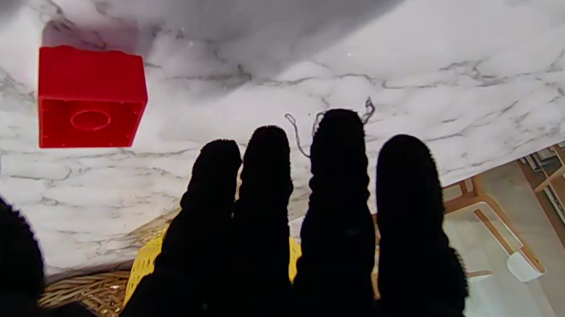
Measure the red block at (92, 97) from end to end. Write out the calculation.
True size ≈ 3.1 cm
Endpoints: (38, 97), (146, 97)
Apparent size = 146 − 38 = 108 px
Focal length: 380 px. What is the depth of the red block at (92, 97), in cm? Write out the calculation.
Depth = focal length × true size / apparent size = 380 × 3.1 / 108 = 10.9 cm
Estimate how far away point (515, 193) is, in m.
0.709
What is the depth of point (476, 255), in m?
0.701
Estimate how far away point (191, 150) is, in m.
0.211
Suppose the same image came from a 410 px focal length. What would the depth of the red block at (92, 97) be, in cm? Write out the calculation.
Depth = focal length × true size / apparent size = 410 × 3.1 / 108 = 11.8 cm
